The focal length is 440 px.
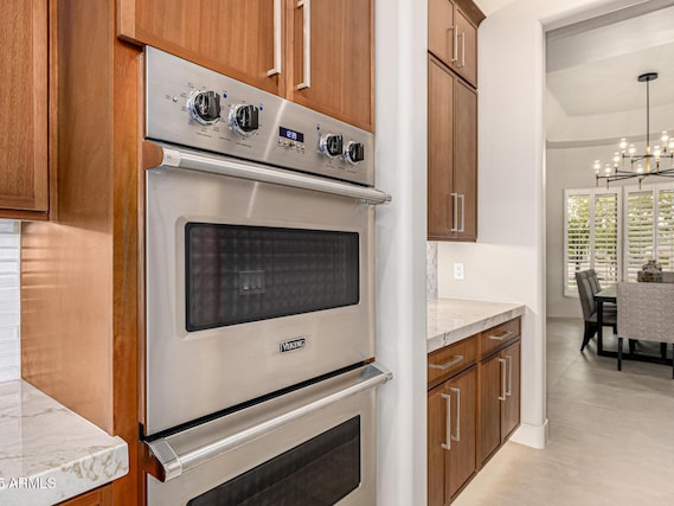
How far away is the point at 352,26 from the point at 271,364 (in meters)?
1.08

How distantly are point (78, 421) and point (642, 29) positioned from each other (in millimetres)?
4445

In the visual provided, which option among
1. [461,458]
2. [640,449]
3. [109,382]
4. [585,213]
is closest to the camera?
[109,382]

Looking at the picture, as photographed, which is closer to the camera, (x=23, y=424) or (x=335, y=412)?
(x=23, y=424)

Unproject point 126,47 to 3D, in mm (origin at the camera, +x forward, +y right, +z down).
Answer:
(897, -419, -408)

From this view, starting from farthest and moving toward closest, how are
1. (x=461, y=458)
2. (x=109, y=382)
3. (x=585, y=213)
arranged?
(x=585, y=213) → (x=461, y=458) → (x=109, y=382)

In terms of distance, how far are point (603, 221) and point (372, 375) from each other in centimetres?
753

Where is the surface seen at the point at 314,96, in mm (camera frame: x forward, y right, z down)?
(1288, -64, -453)

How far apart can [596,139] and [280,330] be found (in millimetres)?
7898

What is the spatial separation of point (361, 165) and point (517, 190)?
175cm

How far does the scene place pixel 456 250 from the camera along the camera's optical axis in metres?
3.07

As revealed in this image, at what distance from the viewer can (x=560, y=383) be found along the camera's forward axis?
160 inches

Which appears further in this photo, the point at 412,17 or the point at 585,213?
the point at 585,213

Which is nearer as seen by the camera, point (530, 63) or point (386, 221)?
point (386, 221)

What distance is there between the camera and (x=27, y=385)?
118 cm

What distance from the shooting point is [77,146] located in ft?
3.23

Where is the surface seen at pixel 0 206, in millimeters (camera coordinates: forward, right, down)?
(983, -726, -100)

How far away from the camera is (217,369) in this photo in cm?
101

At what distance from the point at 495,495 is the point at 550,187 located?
7014 mm

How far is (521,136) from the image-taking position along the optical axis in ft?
9.21

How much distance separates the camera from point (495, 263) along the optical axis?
291cm

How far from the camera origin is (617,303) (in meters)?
4.51

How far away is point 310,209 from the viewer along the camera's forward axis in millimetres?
1258
